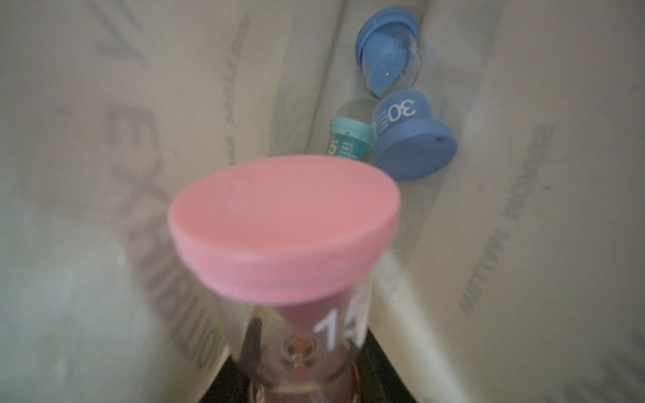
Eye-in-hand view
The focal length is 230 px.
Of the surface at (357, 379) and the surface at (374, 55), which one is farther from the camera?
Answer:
The surface at (374, 55) is further.
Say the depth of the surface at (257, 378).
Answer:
6.3 centimetres or so.
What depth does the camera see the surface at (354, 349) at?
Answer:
The depth is 6.7 centimetres.
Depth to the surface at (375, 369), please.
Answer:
6.4 centimetres, roughly.
